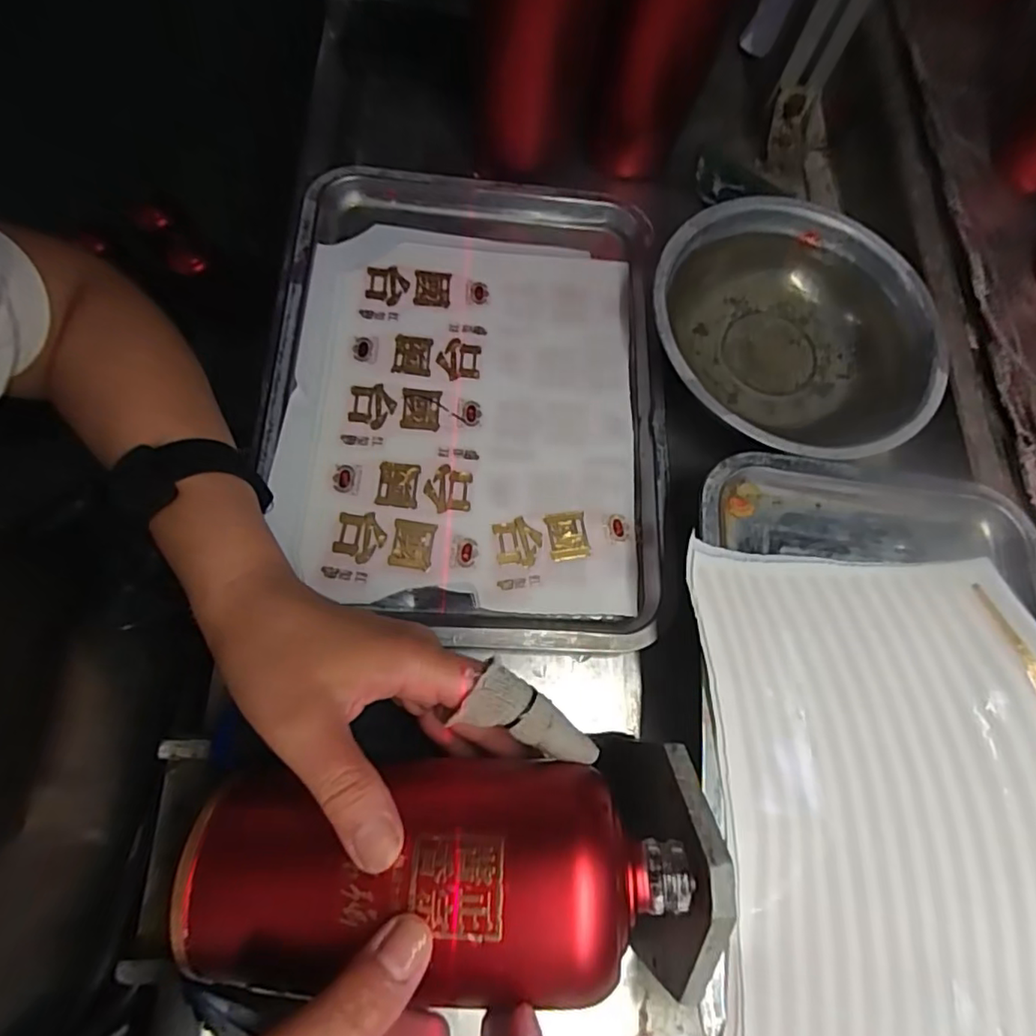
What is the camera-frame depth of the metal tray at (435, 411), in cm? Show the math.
Edges: (459, 177), (462, 650)
Real size parallel to the image plane ≈ 32.1 cm
Size in pixels = √((462 − 459)² + (650 − 177)²) = 473 px
Focal length ≈ 600 px
Distance = focal length × real size ÷ size in pixels = 600 × 32.1 ÷ 473 = 40.7 cm
